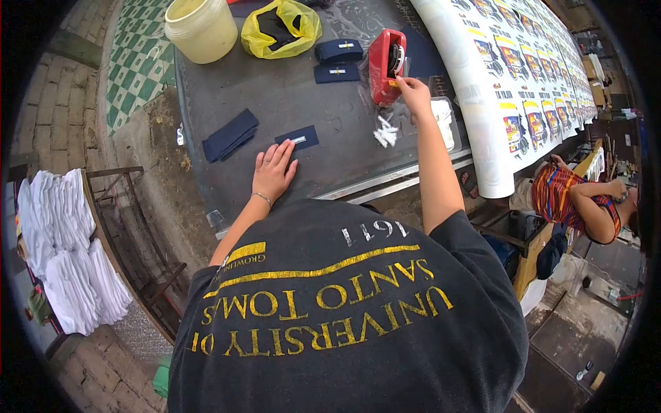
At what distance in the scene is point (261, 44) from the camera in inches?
14.65

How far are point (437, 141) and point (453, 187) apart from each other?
0.091 m

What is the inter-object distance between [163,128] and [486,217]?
2.582 metres

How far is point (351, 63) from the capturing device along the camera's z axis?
19.19 inches

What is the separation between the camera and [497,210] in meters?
1.483

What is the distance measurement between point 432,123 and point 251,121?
1.366ft

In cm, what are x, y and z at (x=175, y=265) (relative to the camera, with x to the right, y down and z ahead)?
(-109.9, 43.3, 113.8)

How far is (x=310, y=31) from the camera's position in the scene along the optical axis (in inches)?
14.89

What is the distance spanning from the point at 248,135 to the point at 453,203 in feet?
1.574

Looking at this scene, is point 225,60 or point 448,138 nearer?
point 225,60

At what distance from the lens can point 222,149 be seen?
18.76 inches

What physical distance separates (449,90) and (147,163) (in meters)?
1.787

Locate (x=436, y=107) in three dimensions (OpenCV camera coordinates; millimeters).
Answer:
(301, -277, 513)

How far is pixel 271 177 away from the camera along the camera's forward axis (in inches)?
18.76

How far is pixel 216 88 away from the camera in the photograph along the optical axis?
0.445m

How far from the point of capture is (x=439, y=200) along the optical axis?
13.20 inches

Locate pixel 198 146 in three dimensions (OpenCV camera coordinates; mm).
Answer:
(-354, -153, 468)

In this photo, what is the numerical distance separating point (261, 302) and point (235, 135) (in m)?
0.436

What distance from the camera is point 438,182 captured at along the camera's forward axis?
0.341 m
